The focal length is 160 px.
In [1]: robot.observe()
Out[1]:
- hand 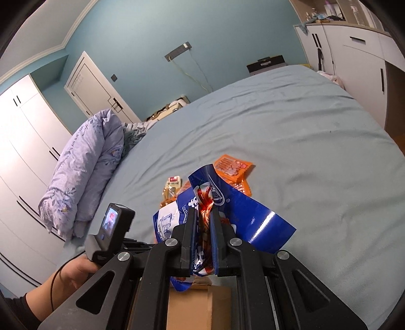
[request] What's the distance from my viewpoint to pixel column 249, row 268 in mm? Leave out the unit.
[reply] 57
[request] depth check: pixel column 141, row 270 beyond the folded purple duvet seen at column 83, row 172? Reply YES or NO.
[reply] NO
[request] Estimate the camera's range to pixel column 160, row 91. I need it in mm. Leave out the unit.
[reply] 1943
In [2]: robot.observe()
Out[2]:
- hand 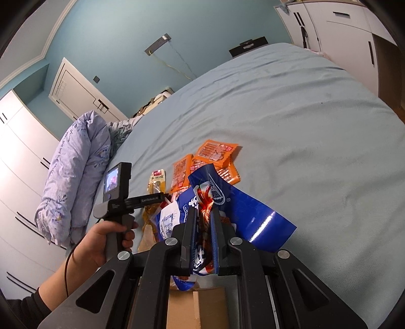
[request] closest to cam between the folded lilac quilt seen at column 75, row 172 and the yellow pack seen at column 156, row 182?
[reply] yellow pack
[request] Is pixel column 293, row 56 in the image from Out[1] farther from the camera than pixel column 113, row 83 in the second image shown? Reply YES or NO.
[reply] NO
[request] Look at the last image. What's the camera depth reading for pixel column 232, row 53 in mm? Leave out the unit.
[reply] 1331
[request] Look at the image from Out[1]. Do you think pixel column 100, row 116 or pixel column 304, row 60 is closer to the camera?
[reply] pixel column 100, row 116
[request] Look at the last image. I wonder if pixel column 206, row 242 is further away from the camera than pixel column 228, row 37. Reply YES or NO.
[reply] NO
